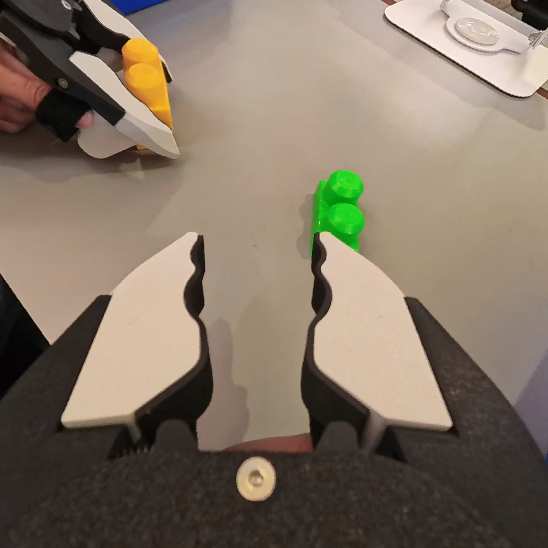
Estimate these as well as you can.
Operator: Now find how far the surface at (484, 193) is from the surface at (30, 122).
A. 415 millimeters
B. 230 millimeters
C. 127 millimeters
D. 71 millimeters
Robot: A
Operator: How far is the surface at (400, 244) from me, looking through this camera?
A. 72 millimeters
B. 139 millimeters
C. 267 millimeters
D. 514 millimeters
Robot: C
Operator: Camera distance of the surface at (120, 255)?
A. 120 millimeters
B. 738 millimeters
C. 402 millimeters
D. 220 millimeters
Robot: D
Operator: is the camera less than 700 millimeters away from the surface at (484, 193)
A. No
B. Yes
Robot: B
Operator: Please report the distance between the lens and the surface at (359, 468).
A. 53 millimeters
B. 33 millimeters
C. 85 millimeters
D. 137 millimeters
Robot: A
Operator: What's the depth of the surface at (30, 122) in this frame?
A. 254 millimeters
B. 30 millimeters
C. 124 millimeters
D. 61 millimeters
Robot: A
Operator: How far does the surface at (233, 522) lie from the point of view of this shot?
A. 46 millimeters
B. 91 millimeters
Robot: A
